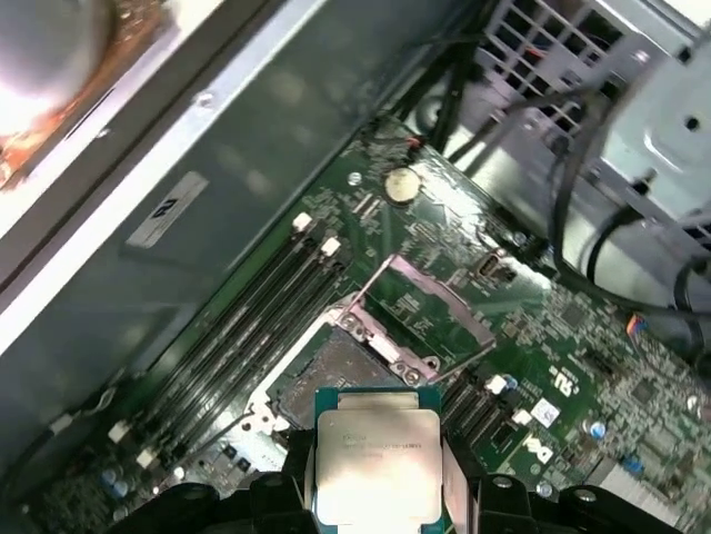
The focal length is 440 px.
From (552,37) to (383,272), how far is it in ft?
0.478

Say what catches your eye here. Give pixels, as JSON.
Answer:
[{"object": "cpu cover", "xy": [449, 302]}]

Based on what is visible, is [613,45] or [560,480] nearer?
[613,45]

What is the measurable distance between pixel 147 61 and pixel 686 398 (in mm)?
382

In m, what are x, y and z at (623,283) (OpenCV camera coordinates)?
(0.164, 0.007, 0.265)

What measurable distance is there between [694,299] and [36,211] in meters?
0.327

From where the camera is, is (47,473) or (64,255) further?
(47,473)

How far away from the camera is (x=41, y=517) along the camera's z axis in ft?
0.792

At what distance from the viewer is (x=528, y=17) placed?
0.215 m

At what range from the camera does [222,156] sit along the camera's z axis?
14.7 cm

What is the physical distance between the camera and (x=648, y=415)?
0.812ft

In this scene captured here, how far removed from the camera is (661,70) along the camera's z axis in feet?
0.584

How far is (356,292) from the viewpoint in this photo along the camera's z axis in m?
0.250

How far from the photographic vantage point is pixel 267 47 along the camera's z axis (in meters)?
0.106

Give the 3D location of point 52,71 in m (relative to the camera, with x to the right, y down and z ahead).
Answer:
(-0.174, -0.116, 0.253)

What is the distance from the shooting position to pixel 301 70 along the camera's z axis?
0.494 feet

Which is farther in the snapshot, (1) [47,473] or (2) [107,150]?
(1) [47,473]

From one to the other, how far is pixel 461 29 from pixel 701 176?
0.155m
